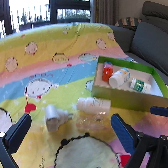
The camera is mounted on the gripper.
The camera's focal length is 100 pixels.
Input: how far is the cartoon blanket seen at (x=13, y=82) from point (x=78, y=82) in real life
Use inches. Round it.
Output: 11 in.
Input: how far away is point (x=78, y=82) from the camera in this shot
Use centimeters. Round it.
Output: 36 cm.
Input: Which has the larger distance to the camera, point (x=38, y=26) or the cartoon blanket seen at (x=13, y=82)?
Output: Point (x=38, y=26).
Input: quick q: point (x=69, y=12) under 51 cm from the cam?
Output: No.
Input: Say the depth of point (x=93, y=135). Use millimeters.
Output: 200 mm.
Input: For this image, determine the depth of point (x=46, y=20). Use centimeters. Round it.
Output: 99 cm.
